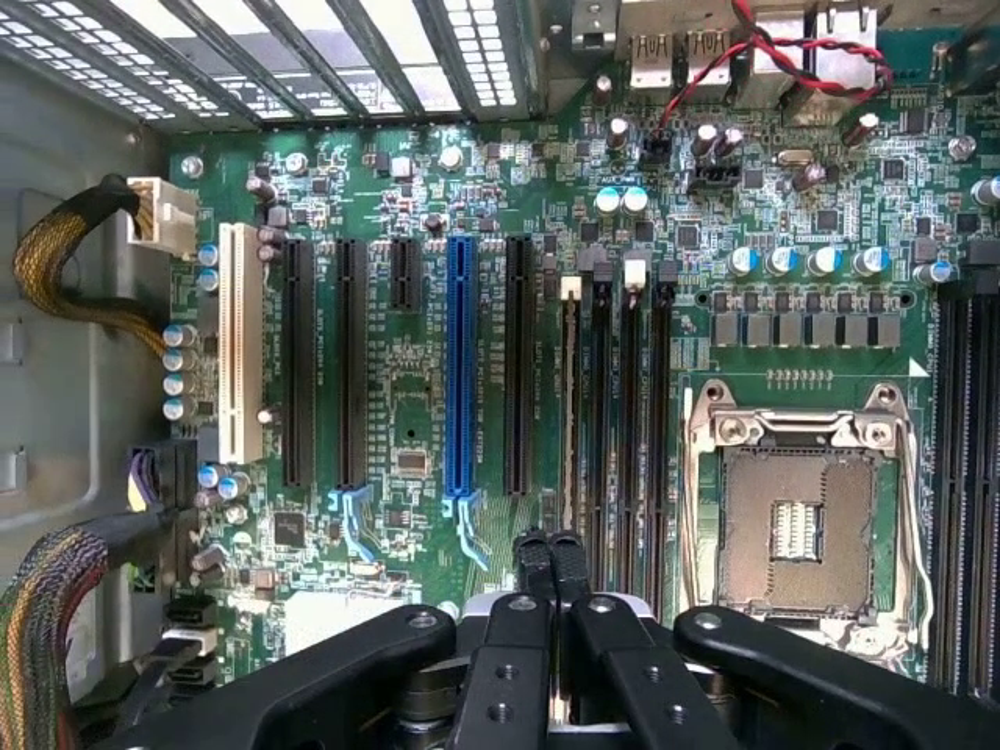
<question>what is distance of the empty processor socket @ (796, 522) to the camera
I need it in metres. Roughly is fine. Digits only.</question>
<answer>0.21</answer>
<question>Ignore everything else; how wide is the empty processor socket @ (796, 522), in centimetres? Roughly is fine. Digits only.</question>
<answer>5</answer>
